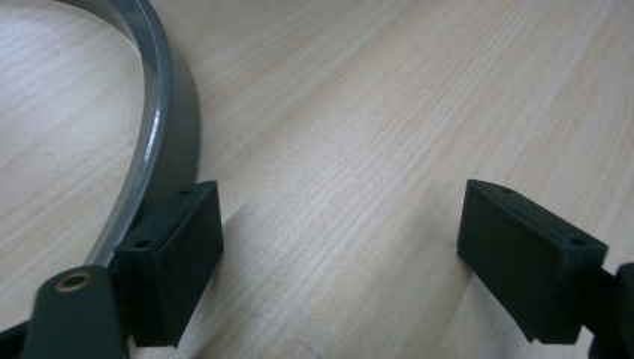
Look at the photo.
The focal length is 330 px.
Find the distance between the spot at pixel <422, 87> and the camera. 13.9 cm
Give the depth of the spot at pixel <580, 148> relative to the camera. 12.4 cm
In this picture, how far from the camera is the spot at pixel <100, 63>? 14.4 cm
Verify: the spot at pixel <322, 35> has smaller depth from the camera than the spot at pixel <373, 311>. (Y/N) N
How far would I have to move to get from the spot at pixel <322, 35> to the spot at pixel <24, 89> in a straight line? 13.1 cm
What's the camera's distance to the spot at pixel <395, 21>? 16.0 cm
